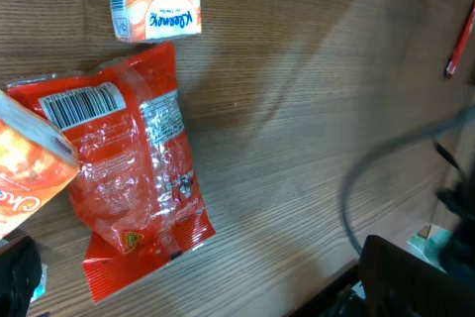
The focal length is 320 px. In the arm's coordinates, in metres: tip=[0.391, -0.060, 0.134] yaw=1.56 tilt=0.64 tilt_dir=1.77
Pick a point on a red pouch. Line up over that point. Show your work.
Red pouch: at (113, 108)
Going straight down, the gripper lands at: (81, 145)
Offset right in the image ≈ 0.021 m
Offset up in the image ≈ 0.018 m
Image right, in the arm's axes = (cos(yaw), sin(yaw)) = (cos(1.56), sin(1.56)) = (0.011, 1.000)
Image up, in the arm's axes = (-sin(yaw), cos(yaw)) = (-1.000, 0.011)
Move = offset right × image right + offset up × image up = 0.021 × (0.011, 1.000) + 0.018 × (-1.000, 0.011) = (-0.018, 0.021) m
New position = tip + move = (0.391, -0.060) + (-0.018, 0.021) = (0.373, -0.039) m
Distance to move = √((-0.018)² + 0.021²) = 0.028 m
Lined up before the move (within 0.02 m)? 0.028 ≥ 0.02, so no
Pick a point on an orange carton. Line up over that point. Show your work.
Orange carton: at (0, 166)
Going straight down, the gripper lands at: (81, 145)
Offset right in the image ≈ -0.041 m
Offset up in the image ≈ 0.001 m
Image right, in the arm's axes = (cos(yaw), sin(yaw)) = (cos(1.56), sin(1.56)) = (0.011, 1.000)
Image up, in the arm's axes = (-sin(yaw), cos(yaw)) = (-1.000, 0.011)
Move = offset right × image right + offset up × image up = -0.041 × (0.011, 1.000) + 0.001 × (-1.000, 0.011) = (-0.001, -0.041) m
New position = tip + move = (0.391, -0.060) + (-0.001, -0.041) = (0.390, -0.101) m
Distance to move = √((-0.001)² + (-0.041)²) = 0.041 m
Lined up before the move (within 0.02 m)? 0.041 ≥ 0.02, so no
